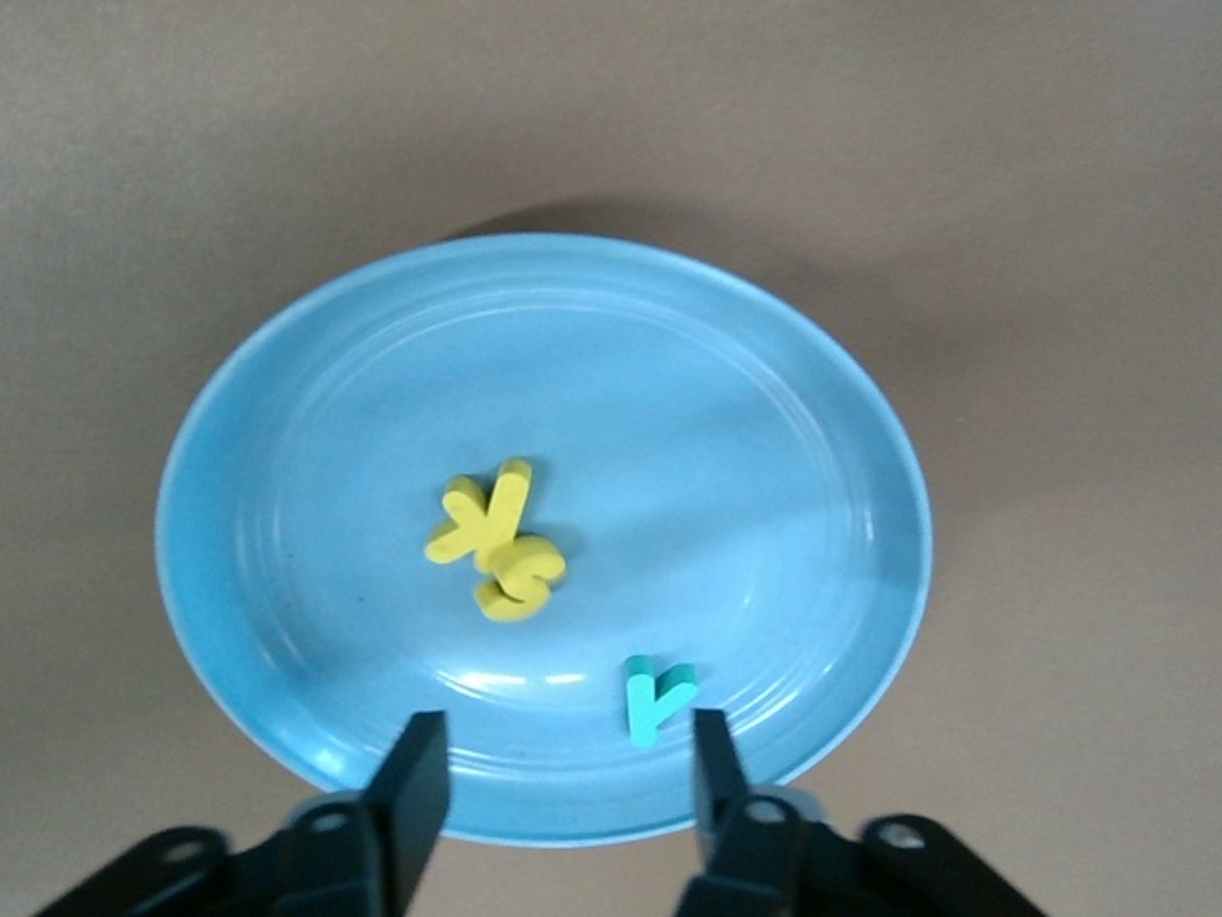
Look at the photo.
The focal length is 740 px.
**Question:** I'm curious how wide the blue plate is. Use centimetres. Digits only.
**Answer:** 18.8

**Question:** From the camera, how far is the blue plate in centimetres? Digits only.
**Answer:** 20.0

